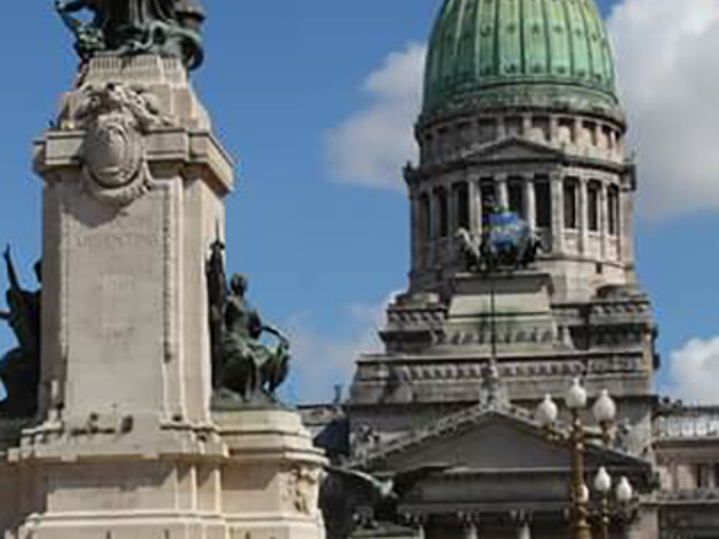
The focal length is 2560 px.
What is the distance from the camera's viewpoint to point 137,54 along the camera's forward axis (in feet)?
155

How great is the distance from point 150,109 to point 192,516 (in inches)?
300

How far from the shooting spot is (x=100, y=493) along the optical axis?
44.0 m

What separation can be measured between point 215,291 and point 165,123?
318 centimetres

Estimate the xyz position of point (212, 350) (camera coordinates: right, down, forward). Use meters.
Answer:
(-2.64, 1.44, 45.69)

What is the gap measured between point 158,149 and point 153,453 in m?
5.59

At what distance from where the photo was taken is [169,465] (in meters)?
44.0

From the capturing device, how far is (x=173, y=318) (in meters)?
45.1

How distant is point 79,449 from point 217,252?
452 centimetres

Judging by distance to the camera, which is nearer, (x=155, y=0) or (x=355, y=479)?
(x=355, y=479)

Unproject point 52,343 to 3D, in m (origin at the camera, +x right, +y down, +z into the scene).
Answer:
(-5.49, 1.32, 45.55)

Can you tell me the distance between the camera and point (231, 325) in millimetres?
46137

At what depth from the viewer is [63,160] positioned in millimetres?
45729

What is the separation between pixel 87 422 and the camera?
1752 inches

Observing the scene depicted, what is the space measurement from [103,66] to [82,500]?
837 cm

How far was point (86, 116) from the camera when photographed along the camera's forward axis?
46.1 meters

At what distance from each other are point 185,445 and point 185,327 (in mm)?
2336

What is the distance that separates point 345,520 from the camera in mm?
43124

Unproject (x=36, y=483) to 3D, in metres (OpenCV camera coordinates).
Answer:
(-5.64, 3.73, 44.47)
